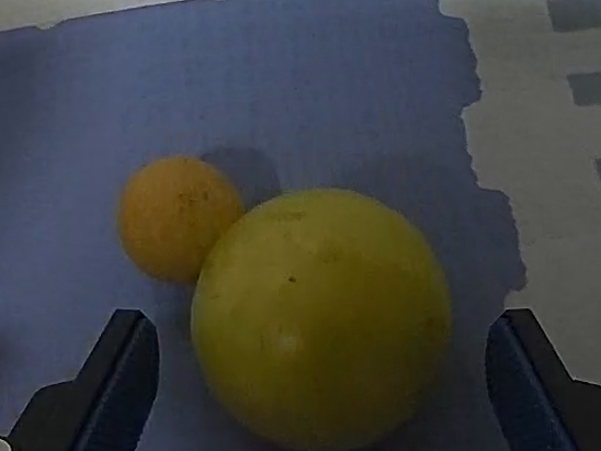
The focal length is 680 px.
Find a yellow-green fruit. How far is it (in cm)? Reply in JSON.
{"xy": [320, 318], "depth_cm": 10.3}
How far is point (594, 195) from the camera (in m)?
0.16
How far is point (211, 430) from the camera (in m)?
0.13
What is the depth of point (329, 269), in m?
0.11
